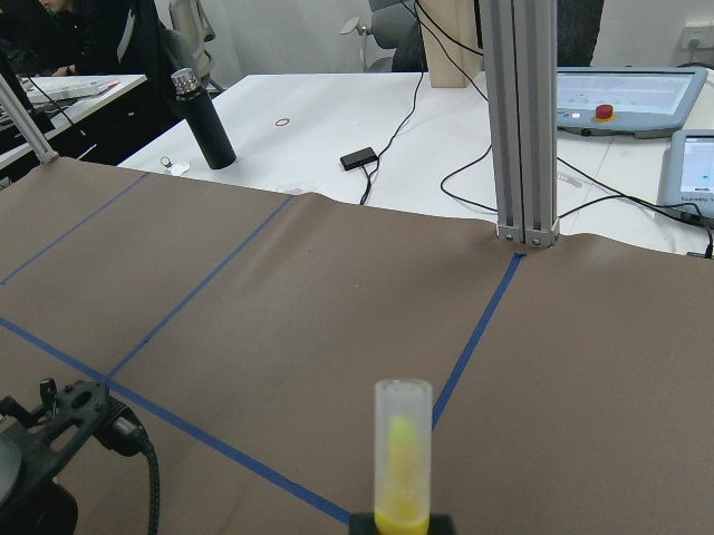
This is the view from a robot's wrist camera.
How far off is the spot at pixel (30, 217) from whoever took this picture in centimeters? 106.0
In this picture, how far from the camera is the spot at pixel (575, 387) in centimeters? 47.4
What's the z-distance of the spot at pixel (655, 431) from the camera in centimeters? 42.6
